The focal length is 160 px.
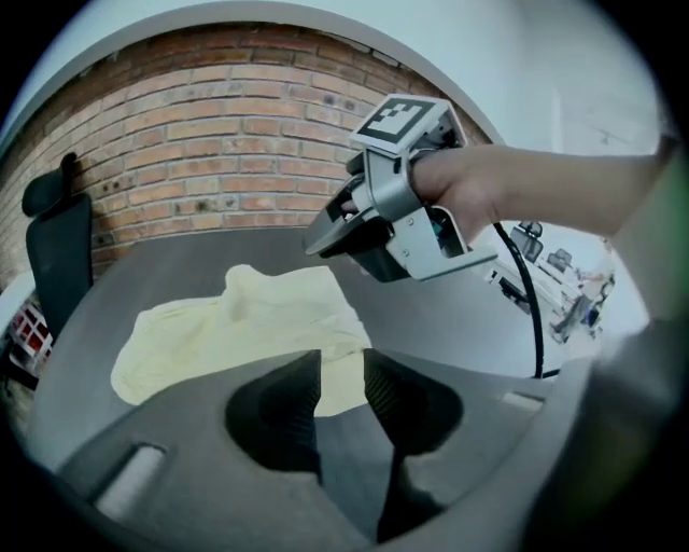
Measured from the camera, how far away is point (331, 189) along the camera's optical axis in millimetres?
551

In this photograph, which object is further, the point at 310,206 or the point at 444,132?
the point at 310,206

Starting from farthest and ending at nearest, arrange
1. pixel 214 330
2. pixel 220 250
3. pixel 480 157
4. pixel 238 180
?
pixel 238 180, pixel 220 250, pixel 214 330, pixel 480 157

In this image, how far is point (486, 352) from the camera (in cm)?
23.8

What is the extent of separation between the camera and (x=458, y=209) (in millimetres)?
115

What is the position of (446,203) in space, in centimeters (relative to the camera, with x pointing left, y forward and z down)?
(-8.4, 11.9, -5.8)

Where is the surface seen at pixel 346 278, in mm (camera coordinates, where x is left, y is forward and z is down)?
(-1, 368, 15)

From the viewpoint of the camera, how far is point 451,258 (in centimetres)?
11.0

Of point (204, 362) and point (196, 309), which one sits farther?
point (196, 309)

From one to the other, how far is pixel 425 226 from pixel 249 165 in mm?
540

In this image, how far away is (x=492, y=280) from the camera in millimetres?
1346

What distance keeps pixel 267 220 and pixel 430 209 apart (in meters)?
0.541

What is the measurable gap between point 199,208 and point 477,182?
0.660 m

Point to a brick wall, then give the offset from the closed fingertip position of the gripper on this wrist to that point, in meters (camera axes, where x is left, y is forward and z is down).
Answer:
(216,141), offset (0.381, 0.213, -0.430)

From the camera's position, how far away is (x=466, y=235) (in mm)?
117

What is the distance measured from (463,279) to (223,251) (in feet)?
2.354

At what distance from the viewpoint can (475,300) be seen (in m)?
0.382

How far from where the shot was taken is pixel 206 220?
1.406 feet
